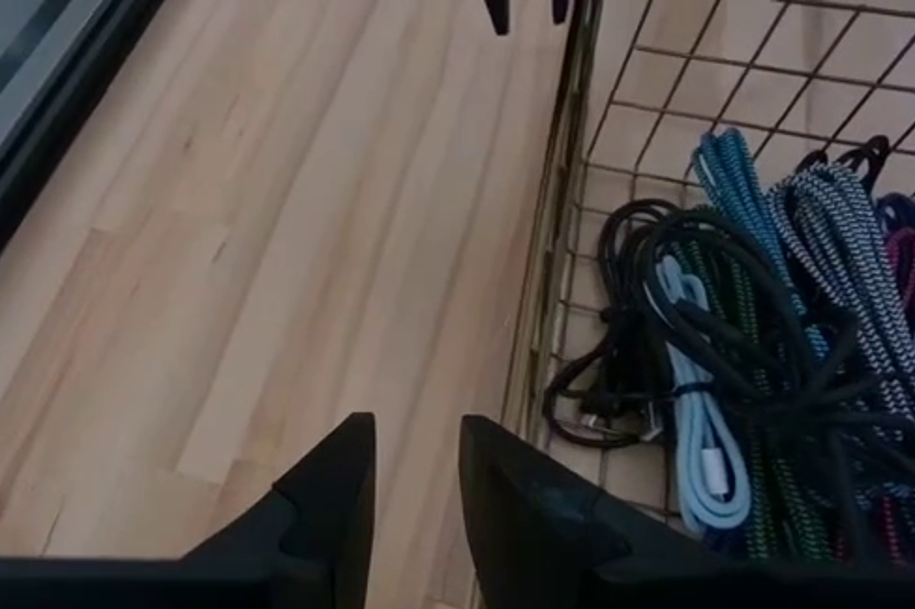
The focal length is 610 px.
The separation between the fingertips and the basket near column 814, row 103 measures 14.2 in.
